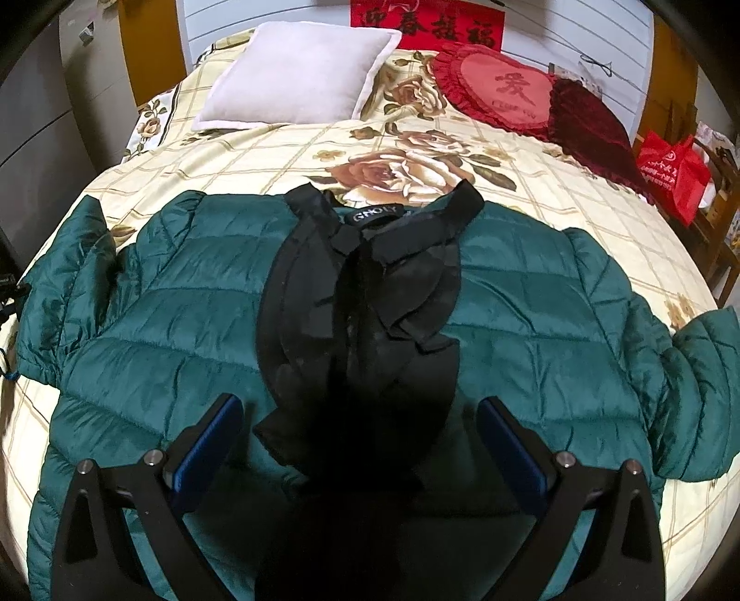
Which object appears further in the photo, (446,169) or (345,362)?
(446,169)

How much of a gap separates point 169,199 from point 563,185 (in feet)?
1.98

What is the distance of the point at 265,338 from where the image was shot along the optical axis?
145 millimetres

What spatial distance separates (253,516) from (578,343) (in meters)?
0.20

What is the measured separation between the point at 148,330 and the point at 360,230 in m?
0.16

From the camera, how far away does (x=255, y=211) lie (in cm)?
21.8

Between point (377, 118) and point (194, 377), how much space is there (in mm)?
682

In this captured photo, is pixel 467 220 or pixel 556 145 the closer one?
pixel 467 220

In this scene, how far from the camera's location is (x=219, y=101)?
455 millimetres

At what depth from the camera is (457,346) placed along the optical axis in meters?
0.14

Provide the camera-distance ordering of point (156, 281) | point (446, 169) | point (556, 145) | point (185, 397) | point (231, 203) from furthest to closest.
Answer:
point (556, 145)
point (446, 169)
point (231, 203)
point (156, 281)
point (185, 397)

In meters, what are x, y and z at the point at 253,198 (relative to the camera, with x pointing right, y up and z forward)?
(-0.095, 0.108, 0.232)

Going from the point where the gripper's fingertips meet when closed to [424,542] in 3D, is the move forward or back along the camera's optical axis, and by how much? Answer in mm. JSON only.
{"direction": "back", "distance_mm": 42}

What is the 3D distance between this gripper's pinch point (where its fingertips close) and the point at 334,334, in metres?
0.03

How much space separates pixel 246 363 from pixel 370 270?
0.290 feet

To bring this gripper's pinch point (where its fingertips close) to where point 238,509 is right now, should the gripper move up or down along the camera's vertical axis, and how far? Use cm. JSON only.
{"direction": "down", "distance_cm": 4.9}

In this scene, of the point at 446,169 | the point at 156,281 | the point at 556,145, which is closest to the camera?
the point at 156,281

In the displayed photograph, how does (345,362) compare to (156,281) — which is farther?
(156,281)

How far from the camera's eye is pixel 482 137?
0.43m

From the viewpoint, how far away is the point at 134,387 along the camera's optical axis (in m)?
0.13

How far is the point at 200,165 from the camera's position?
365 mm

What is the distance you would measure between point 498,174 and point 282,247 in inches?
12.72

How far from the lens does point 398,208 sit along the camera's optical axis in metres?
0.22

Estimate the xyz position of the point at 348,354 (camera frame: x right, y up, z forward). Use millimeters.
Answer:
(-4, -19, 137)

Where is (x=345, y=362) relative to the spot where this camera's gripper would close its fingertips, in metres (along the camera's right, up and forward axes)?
(-0.007, 0.014, 0.005)

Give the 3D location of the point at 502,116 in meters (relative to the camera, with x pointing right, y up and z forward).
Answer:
(0.421, 0.577, 0.585)

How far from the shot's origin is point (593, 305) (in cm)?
15.2
